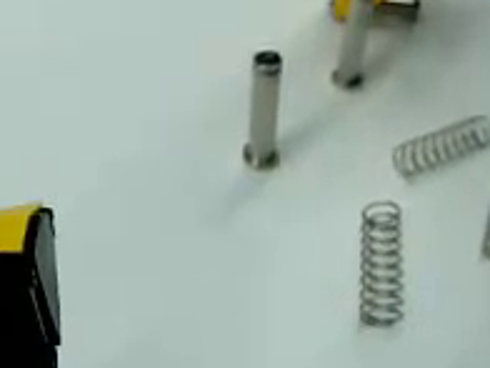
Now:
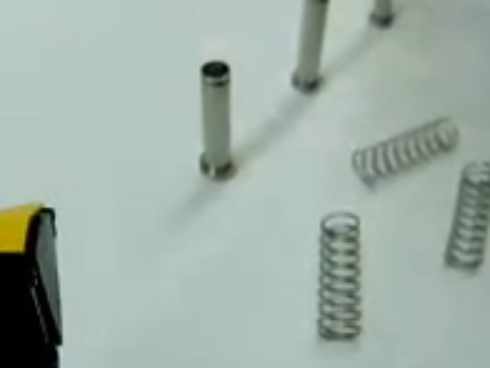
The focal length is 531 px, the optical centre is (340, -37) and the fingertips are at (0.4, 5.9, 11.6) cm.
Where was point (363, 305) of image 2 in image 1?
[405, 292]
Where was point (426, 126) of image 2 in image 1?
[463, 123]
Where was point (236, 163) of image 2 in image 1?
[279, 154]
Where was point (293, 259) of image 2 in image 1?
[332, 248]
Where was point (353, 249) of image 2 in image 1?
[395, 237]
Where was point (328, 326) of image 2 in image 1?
[369, 312]
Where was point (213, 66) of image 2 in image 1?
[266, 55]
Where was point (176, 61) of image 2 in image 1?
[208, 56]
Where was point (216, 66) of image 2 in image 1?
[268, 55]
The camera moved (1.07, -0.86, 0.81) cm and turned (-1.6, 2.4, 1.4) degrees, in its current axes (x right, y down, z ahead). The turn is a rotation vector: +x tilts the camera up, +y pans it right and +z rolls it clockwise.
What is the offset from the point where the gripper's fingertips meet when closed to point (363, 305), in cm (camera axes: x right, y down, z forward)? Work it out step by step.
In image 1: (405, 292)
Lens distortion: too large to triangulate
Estimated depth: about 17.4 cm
Right of the camera: about 0.9 cm
Down from the camera: about 13.2 cm
From the fingertips = (right, down, depth) - fingertips = (0.9, 13.2, 17.4) - (0.4, 5.9, 11.6) = (0.5, 7.3, 5.8) cm
Would closing now pinch that exact spot? no
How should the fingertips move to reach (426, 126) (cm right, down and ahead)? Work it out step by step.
In image 1: (463, 123)
Lens distortion: noticeable, but triangulation still works here
Corrected for the turn = (463, 123) rotated by (1.6, -2.4, -1.4) degrees = (443, 103)
Disparity in y = 103 - 126 = -23 px
Pixels from centre = 103 - (-37) = 140 px
Depth = (focal length * move down - pixels from centre * move ahead) / disparity = (531 * (-0.86) - 140 * 0.81) / (-23) = (-456.66 - 113.4) / (-23) = -570.06 / (-23) = 24.8 cm
Right of the camera: about 4.2 cm
Down from the camera: about 7.9 cm
From the fingertips = (right, down, depth) - fingertips = (4.2, 7.9, 24.8) - (0.4, 5.9, 11.6) = (3.8, 2.0, 13.2) cm
Would closing now pinch that exact spot? no
